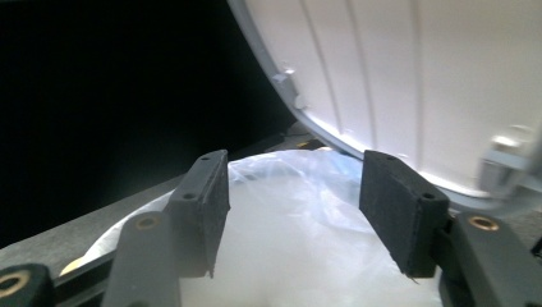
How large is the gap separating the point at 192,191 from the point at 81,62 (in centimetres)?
45.7

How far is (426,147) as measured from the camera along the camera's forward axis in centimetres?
16.1

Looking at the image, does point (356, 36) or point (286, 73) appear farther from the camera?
point (286, 73)

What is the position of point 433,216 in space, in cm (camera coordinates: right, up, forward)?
(4.1, -1.6, 7.0)

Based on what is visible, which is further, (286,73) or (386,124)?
(286,73)

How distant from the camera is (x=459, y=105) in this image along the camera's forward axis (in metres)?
0.127

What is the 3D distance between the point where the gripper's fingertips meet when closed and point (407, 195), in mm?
47

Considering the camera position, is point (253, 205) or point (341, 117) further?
point (253, 205)

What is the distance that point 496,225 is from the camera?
0.206ft

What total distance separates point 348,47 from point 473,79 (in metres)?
0.067

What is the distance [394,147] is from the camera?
18.5 cm

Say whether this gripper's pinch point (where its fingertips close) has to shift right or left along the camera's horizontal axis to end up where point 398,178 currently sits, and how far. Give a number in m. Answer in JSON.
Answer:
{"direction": "right", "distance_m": 0.028}

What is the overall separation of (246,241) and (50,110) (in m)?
0.402

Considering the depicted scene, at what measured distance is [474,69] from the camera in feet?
0.368

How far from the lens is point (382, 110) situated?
17.1 centimetres

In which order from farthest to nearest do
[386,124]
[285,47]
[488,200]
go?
[285,47] > [386,124] > [488,200]

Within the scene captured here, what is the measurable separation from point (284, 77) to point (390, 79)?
0.325 ft

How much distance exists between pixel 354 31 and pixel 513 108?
0.080 meters

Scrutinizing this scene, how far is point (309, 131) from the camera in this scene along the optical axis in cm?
25.8

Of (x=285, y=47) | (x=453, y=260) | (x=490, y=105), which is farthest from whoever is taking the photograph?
(x=285, y=47)

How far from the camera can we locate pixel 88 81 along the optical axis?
437mm

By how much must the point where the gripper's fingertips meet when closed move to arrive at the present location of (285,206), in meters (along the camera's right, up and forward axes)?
(0.006, -0.044, 0.152)

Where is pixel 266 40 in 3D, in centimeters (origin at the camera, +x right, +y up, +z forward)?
(-0.3, 9.1, 22.4)

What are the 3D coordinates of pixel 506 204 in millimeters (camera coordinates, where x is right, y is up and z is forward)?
(115, -25, 134)

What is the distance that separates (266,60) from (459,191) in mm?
167

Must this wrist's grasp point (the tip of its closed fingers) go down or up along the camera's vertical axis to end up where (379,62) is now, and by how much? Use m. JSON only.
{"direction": "up", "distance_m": 0.056}

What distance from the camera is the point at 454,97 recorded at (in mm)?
127
